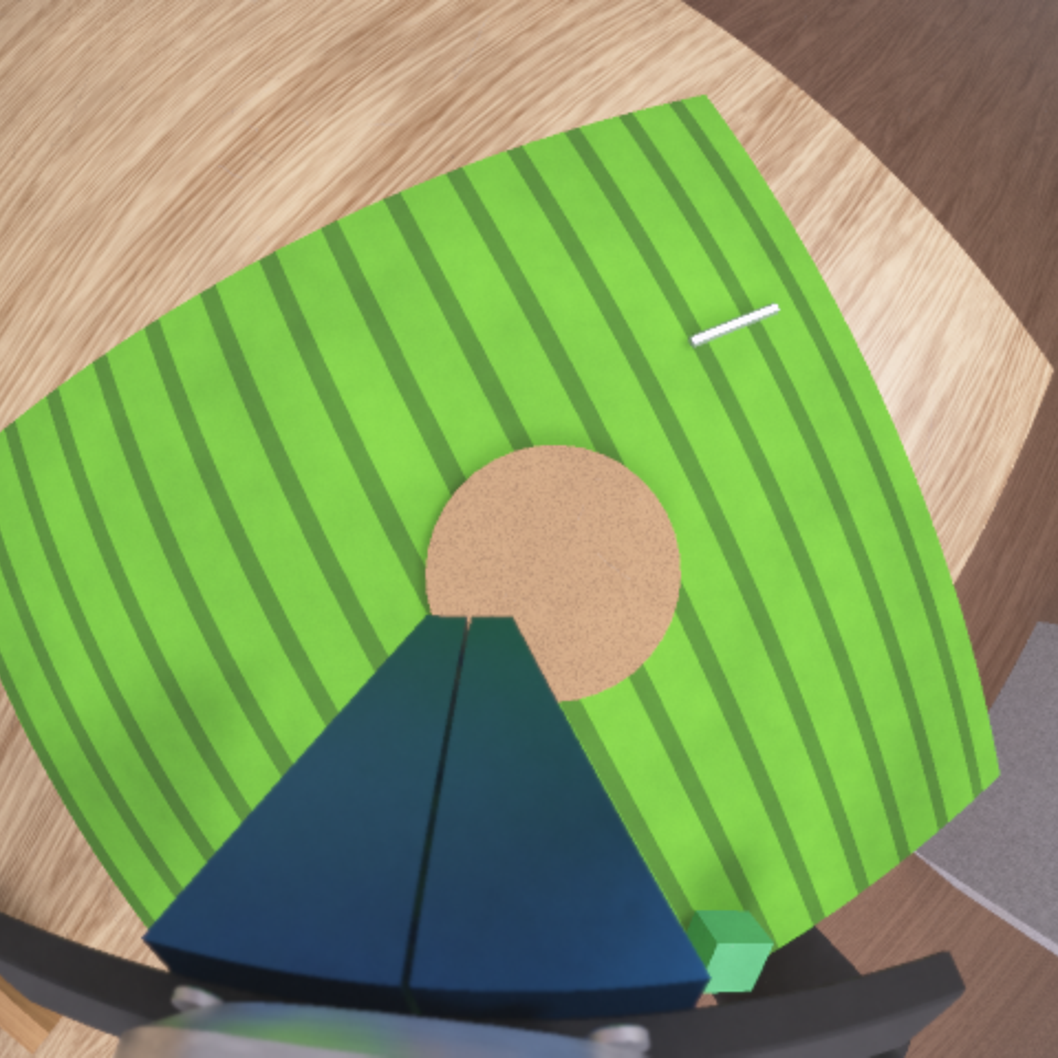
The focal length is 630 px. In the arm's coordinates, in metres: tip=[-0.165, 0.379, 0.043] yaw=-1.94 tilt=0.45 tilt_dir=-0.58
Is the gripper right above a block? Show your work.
Block: pixel (730, 948)
Going straight down, the gripper lands at: (466, 585)
Gap right in the image ≈ 0.103 m
Gap up in the image ≈ -0.154 m
Image right, in the arm's axes = (cos(yaw), sin(yaw)) = (cos(-1.94), sin(-1.94)) = (-0.361, -0.933)
Image up, in the arm's axes = (-sin(yaw), cos(yaw)) = (0.933, -0.361)
Move = gap right · image right + gap up · image up = 0.103 · (-0.361, -0.933) + (-0.154) · (0.933, -0.361) = (-0.181, -0.041) m
Goal = tip + move = (-0.165, 0.379) + (-0.181, -0.041) = (-0.346, 0.338) m
Distance to move = √((-0.181)² + (-0.041)²) = 0.186 m
Lined up (within 0.02 m)? 0.186 ≥ 0.02, so no
